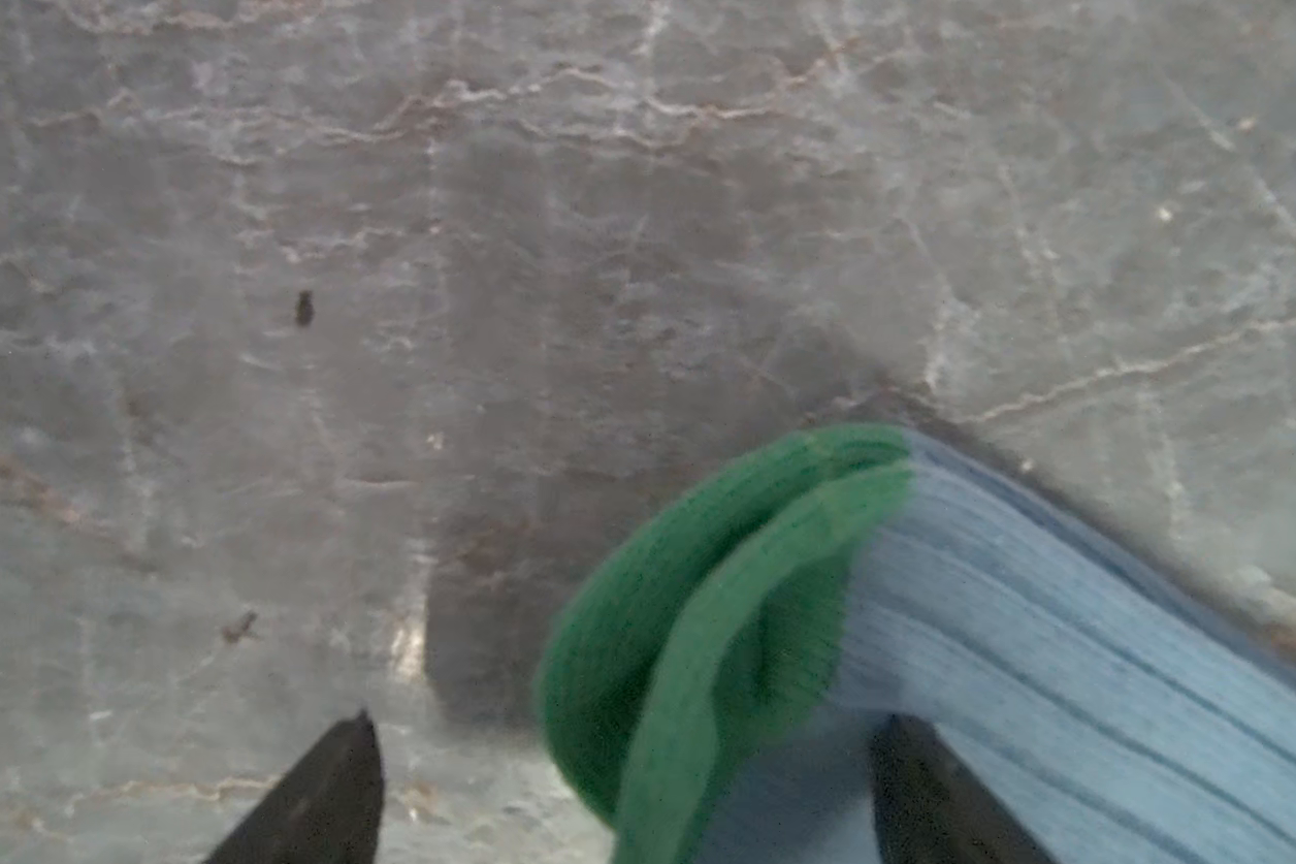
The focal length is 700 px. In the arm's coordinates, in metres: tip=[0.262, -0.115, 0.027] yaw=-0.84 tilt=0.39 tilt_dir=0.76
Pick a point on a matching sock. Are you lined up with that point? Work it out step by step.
Matching sock: at (853, 584)
Going straight down, the gripper lands at: (612, 719)
Gap right in the picture ≈ 0.036 m
Gap up in the picture ≈ 0.019 m
Picture right, in the arm's axes = (cos(yaw), sin(yaw)) = (cos(-0.84), sin(-0.84)) = (0.667, -0.745)
Picture up, in the arm's axes = (-sin(yaw), cos(yaw)) = (0.745, 0.667)
Move = gap right × picture right + gap up × picture up = 0.036 × (0.667, -0.745) + 0.019 × (0.745, 0.667) = (0.038, -0.014) m
Goal = tip + move = (0.262, -0.115) + (0.038, -0.014) = (0.300, -0.129) m
Distance to move = √(0.038² + (-0.014)²) = 0.040 m
Lined up (within 0.02 m)? 0.040 ≥ 0.02, so no
